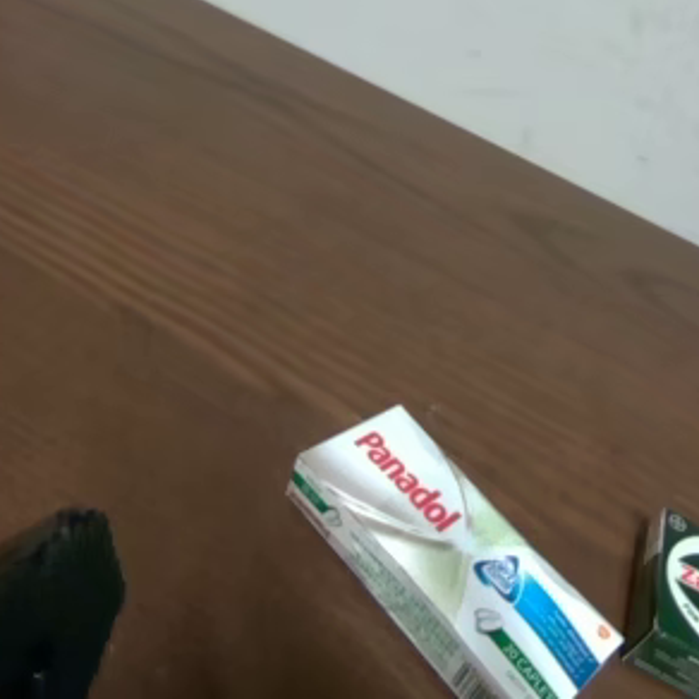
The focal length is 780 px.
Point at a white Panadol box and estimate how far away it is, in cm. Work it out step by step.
Location: (513, 637)
Opposite edges: (393, 617), (499, 516)
Size in pixels = sqrt((499 - 393)**2 + (617 - 516)**2) = 146 px
Physical size ~ 4.9 cm
Distance from the camera = focal length * physical size / size in pixels = 780 * 4.9 / 146 = 26.2 cm
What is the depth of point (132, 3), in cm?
58.2
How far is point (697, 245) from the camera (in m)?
0.606
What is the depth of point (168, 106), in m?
0.484
